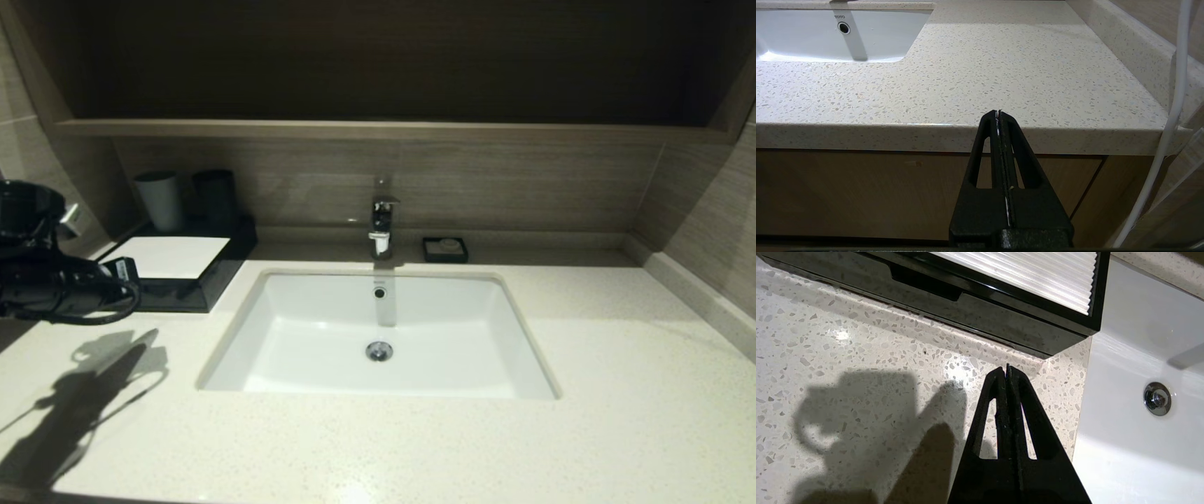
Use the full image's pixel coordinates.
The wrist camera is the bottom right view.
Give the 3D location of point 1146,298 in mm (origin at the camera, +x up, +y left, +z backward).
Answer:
(99, -209, -337)

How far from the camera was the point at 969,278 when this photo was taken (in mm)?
149

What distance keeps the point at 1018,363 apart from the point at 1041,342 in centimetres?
3.2

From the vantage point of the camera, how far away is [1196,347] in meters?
0.403

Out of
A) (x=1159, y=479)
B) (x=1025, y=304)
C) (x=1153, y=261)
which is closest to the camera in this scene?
(x=1025, y=304)

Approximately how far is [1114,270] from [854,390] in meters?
0.299

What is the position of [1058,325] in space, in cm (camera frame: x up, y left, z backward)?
(3.3, -5.0, -17.2)

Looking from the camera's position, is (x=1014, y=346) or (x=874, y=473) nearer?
(x=874, y=473)

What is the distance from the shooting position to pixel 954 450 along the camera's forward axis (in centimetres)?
19.1

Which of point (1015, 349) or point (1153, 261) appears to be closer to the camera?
point (1015, 349)

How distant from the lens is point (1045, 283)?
16.4 centimetres

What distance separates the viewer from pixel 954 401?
0.200 meters

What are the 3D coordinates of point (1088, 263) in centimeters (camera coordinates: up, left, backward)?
(7.5, -7.1, -17.8)

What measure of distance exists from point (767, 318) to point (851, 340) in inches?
2.06

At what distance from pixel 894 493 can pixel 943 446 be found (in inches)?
1.71

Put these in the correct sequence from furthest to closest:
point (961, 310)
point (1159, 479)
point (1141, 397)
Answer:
1. point (1141, 397)
2. point (1159, 479)
3. point (961, 310)

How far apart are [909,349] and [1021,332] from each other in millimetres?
83

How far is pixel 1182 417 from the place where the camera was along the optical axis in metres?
0.448

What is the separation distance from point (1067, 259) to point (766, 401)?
8.21 inches

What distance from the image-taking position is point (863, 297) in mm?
199

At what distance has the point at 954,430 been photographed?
0.194 metres

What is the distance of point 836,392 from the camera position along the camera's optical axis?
0.589 feet

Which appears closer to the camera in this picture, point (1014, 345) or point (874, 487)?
point (874, 487)
